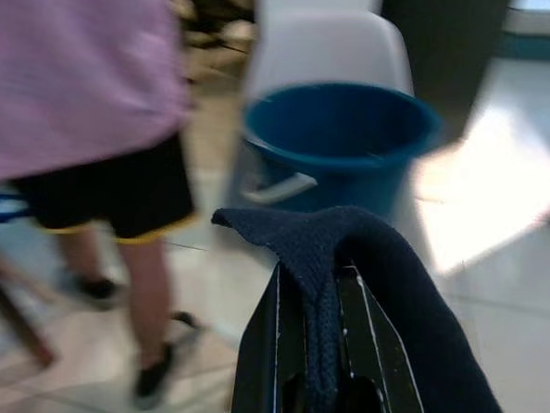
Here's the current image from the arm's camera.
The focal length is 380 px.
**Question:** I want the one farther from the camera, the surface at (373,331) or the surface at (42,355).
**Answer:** the surface at (42,355)

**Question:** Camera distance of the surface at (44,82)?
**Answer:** approx. 43.0 cm

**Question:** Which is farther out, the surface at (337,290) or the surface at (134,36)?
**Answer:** the surface at (134,36)

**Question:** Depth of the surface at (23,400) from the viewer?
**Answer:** approx. 86.8 cm

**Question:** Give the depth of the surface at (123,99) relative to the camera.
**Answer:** approx. 46.7 cm

